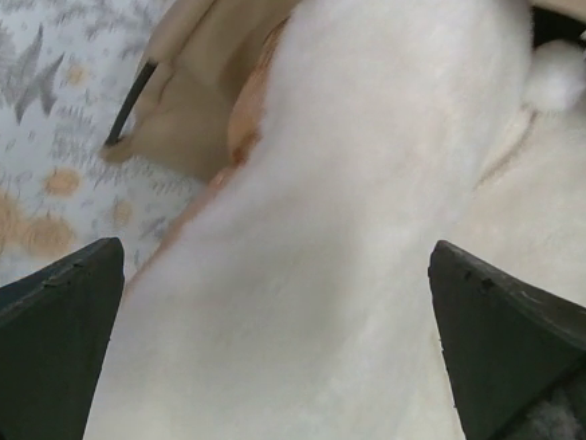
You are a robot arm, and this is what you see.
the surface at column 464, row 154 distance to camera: 225 mm.
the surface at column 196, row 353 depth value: 197 mm.
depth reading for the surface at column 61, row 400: 110 mm.
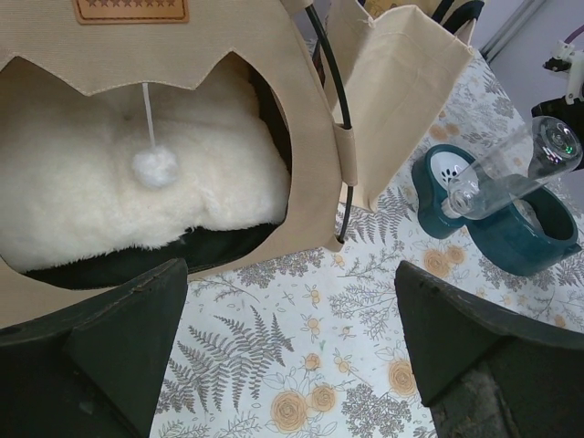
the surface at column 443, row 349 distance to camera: 100 mm.
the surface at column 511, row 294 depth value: 528 mm.
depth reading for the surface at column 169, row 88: 399 mm.
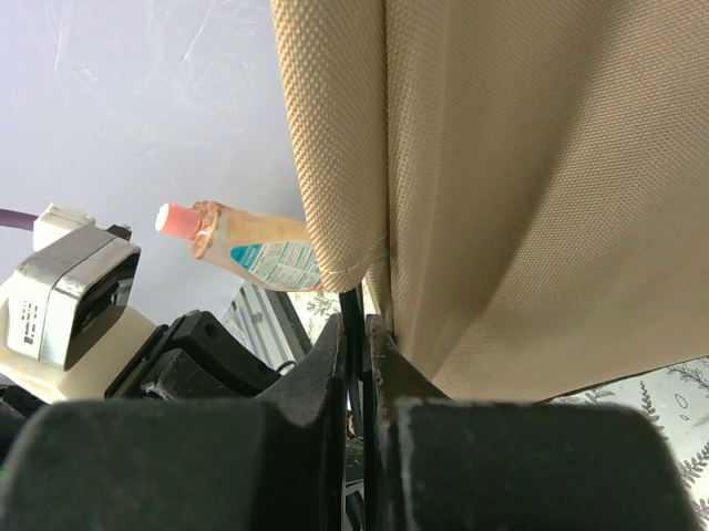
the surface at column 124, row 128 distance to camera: 481 mm.
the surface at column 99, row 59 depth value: 433 mm.
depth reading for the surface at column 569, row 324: 159 mm.
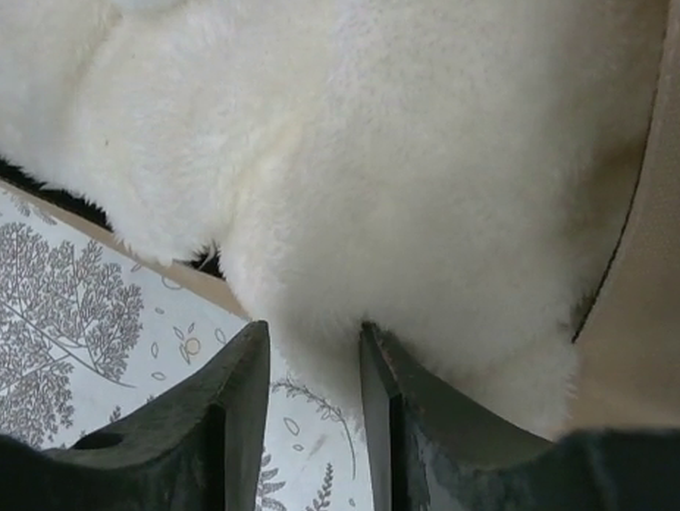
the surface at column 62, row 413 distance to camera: 266 mm.
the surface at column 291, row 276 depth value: 150 mm.
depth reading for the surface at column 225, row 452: 83 mm.
